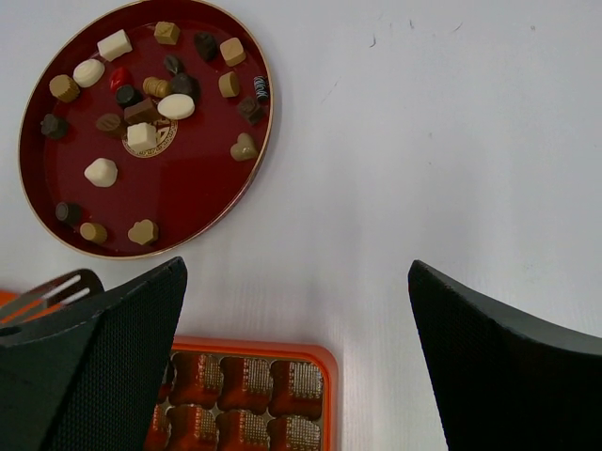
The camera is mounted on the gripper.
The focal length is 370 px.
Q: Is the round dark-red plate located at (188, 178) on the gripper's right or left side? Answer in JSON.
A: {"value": "left"}
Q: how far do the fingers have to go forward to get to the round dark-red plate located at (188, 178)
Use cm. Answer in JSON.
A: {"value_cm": 20.5}
